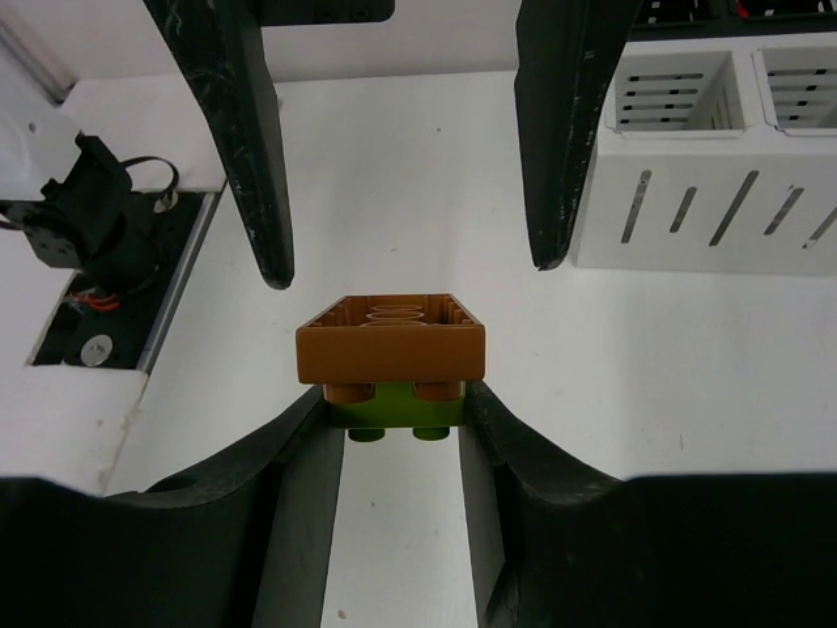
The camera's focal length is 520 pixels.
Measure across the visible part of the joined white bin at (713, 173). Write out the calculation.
Physical size ≈ 16.2 cm
Opposite edges: (704, 41), (704, 271)
Size in the image = 271 - 41 = 230 px
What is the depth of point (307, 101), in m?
0.589
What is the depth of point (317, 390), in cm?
12.9
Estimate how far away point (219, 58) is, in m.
0.098
